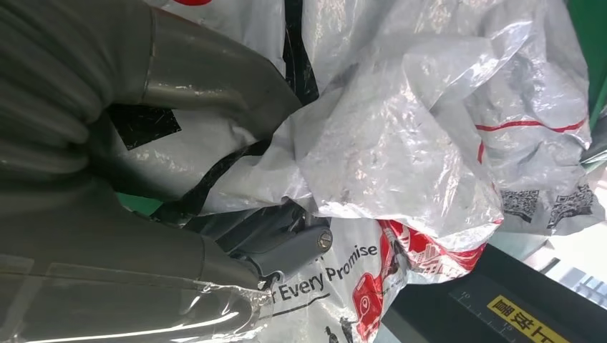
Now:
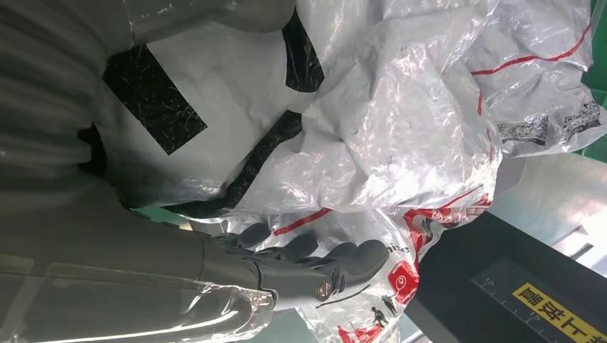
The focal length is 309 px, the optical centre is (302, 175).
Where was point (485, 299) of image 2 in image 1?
[462, 311]
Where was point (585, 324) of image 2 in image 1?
[552, 332]
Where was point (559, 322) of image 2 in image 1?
[529, 331]
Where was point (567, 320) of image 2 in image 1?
[536, 329]
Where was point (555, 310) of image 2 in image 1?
[525, 320]
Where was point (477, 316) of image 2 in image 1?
[456, 328]
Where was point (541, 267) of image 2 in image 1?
[512, 280]
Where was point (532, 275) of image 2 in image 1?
[504, 288]
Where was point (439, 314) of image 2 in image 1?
[420, 327]
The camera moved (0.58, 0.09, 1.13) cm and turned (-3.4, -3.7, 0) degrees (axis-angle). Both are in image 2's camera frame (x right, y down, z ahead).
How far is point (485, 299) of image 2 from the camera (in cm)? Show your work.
In image 1: (462, 311)
Lens distortion: small
Corrected for the turn = (462, 311) rotated by (3.4, 3.7, 0) degrees = (484, 294)
Shift in y = 294 − 299 = -5 px, too small to triangulate
Depth ≈ 25.9 cm
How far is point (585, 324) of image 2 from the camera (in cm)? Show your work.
In image 1: (552, 332)
Lens distortion: small
Corrected for the turn = (552, 332) rotated by (3.4, 3.7, 0) degrees = (579, 318)
Shift in x = 579 − 585 = -6 px, too small to triangulate
Depth ≈ 23.2 cm
